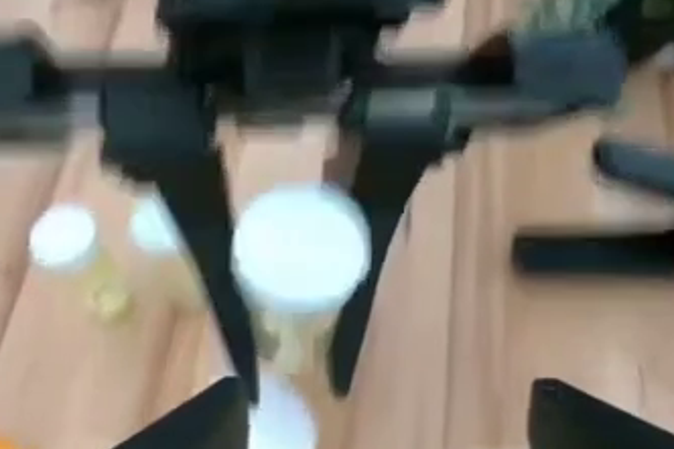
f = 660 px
How far should the jaws open to grab the white cap at x=301, y=244? -> 2.6 cm
What depth would a depth sensor at the camera report for the white cap at x=301, y=244? -> 12.8 cm
